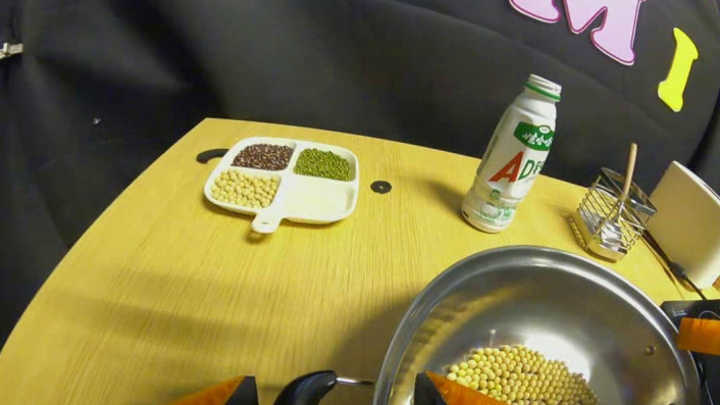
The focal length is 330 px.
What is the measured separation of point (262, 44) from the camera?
45.2 cm

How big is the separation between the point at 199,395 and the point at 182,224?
0.214 meters

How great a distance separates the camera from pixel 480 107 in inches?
22.47

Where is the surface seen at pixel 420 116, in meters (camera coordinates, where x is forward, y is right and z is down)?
(0.575, 0.112, -0.180)

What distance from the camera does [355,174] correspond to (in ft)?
1.221

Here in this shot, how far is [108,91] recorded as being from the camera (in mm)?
415

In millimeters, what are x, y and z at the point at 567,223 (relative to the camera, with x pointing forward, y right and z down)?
(422, 315, 28)

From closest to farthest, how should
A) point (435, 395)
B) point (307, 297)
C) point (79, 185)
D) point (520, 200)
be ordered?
point (435, 395), point (307, 297), point (520, 200), point (79, 185)

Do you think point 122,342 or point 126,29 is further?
point 126,29

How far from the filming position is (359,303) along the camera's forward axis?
243 millimetres

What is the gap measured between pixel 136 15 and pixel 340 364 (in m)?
0.615

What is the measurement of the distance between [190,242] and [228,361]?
132 millimetres

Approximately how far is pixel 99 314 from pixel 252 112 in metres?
0.435

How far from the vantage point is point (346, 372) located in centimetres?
18.9

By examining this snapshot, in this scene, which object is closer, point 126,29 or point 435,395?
point 435,395

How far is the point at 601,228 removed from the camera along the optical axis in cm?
35.7

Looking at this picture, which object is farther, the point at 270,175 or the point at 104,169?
the point at 104,169

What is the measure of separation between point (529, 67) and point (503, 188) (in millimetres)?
391

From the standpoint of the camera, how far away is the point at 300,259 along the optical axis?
0.891 ft

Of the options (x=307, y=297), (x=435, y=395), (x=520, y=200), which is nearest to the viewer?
(x=435, y=395)

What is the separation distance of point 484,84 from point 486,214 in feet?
1.130

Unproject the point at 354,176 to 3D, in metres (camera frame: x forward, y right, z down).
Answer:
(0.370, -0.006, -0.033)

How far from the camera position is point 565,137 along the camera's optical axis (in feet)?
1.966
